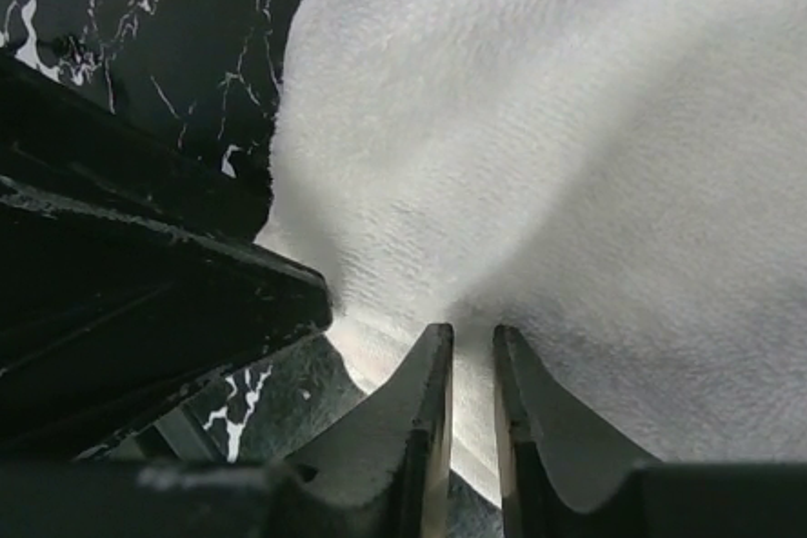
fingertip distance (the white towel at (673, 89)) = 66 millimeters
